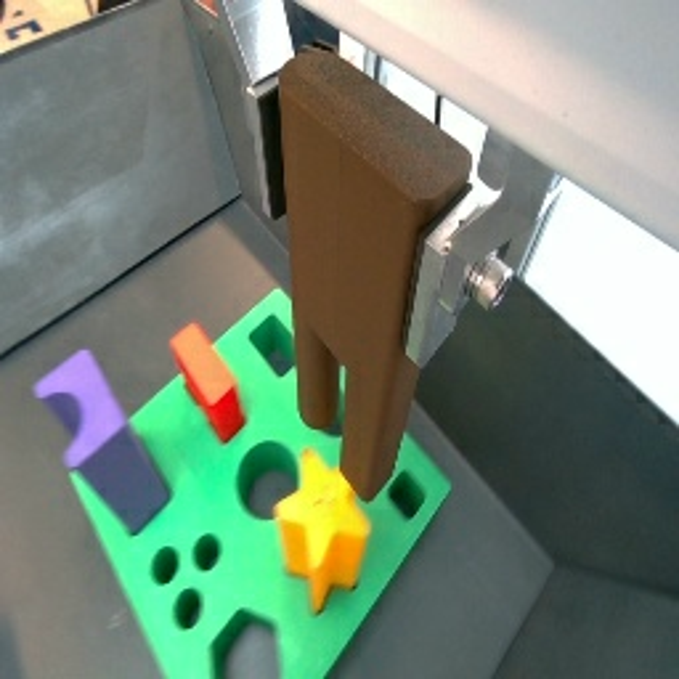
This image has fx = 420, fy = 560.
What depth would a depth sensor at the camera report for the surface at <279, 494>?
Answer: I'd estimate 390 millimeters.
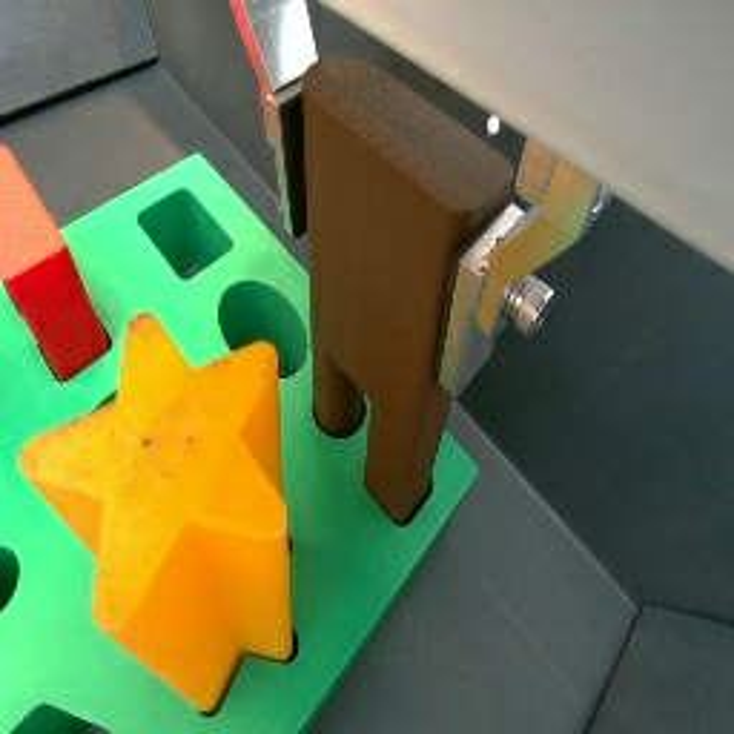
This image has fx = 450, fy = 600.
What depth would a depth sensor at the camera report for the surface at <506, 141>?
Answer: I'd estimate 227 millimeters.
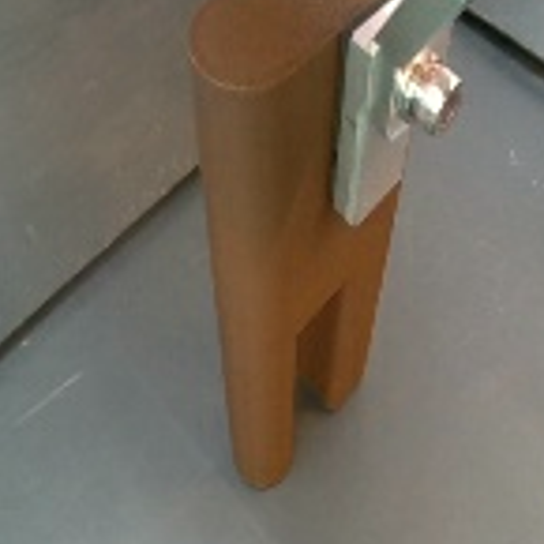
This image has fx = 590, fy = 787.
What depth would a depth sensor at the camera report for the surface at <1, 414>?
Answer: I'd estimate 247 millimeters.
